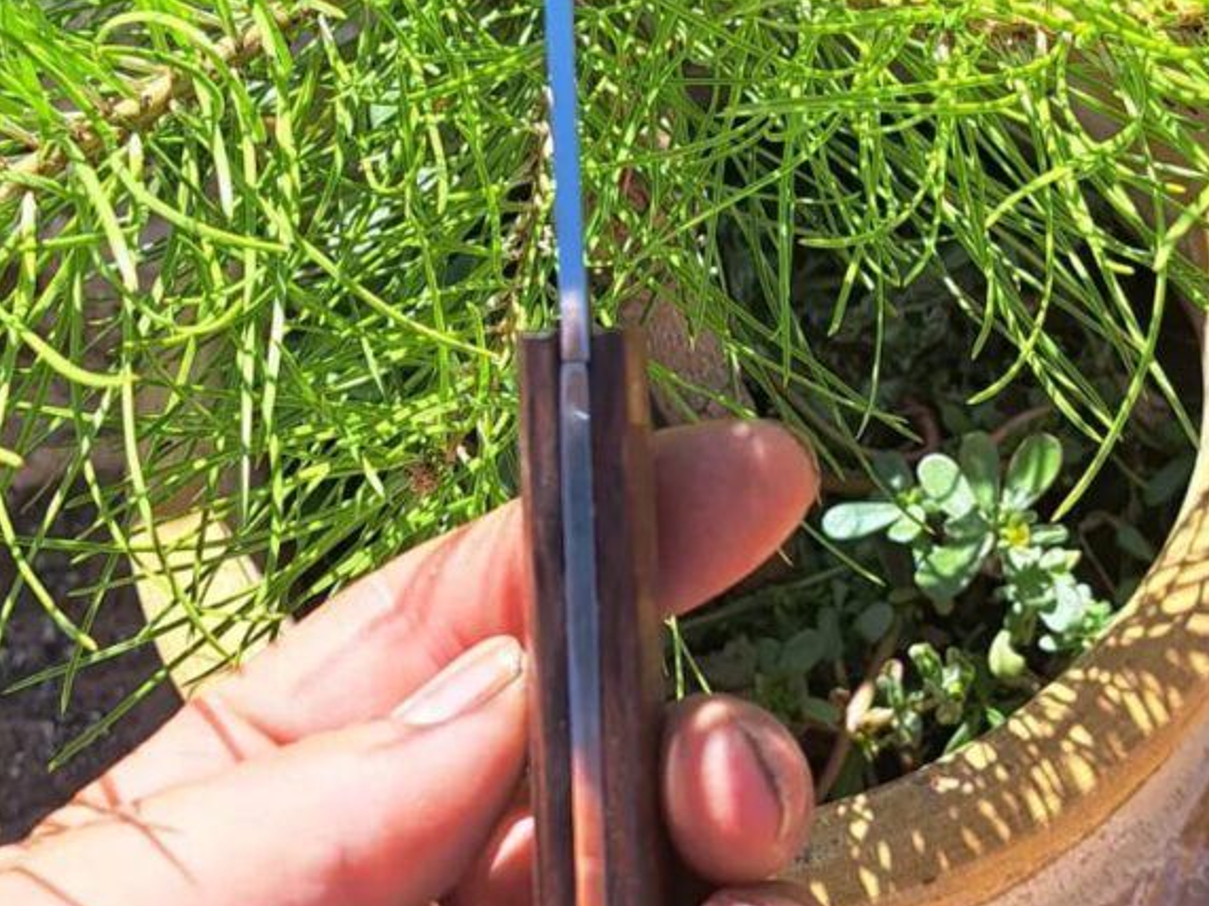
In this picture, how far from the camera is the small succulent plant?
~66.3cm
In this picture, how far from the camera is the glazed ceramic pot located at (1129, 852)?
~58.4cm
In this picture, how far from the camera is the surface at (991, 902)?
~56.8cm
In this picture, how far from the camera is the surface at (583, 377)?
~43.4cm
